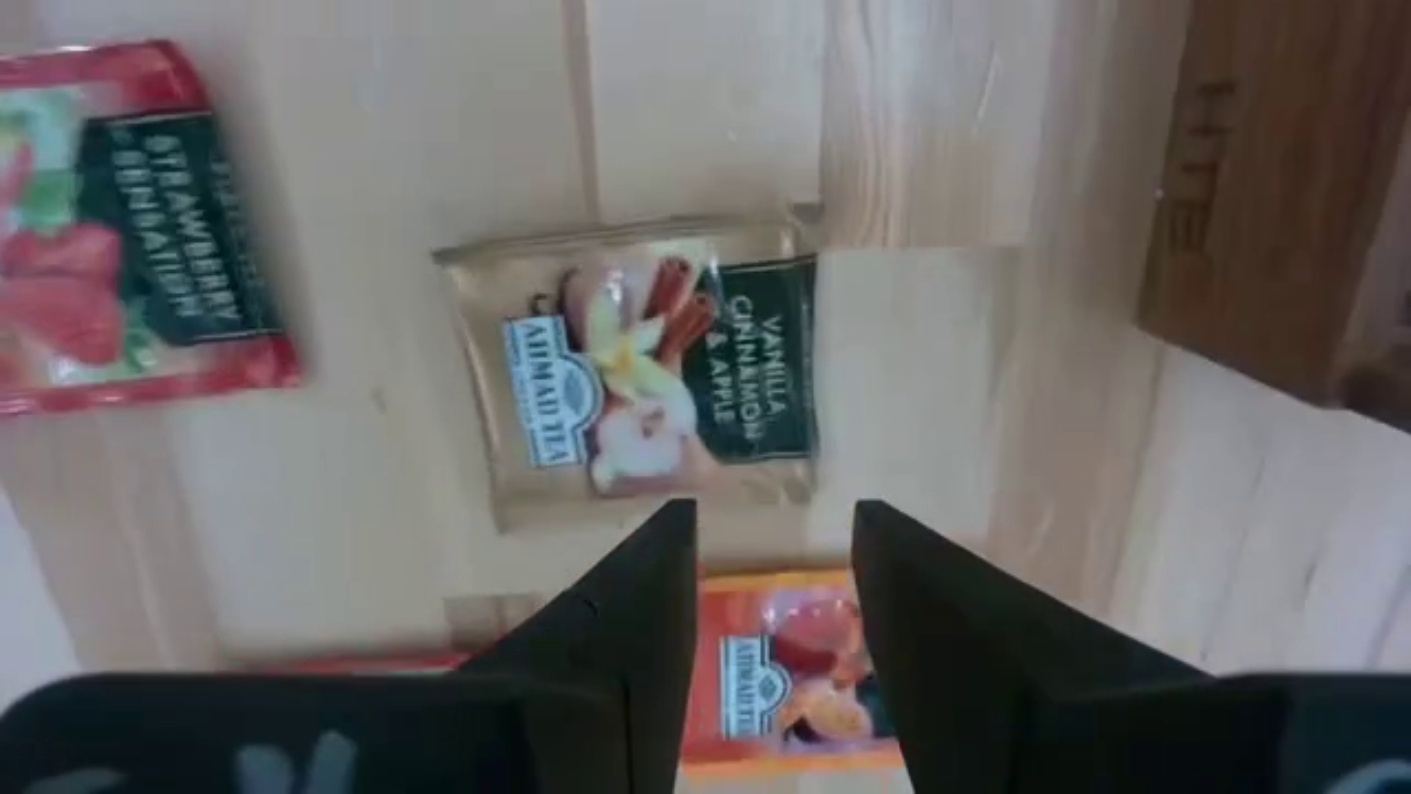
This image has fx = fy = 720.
Jaw opening for the dark green label seen at <746, 367> (cm)?
Answer: Roughly 2.6 cm.
From the image, estimate how long the dark green label seen at <746, 367> really is. Measure in cm.
Answer: Roughly 4.2 cm.
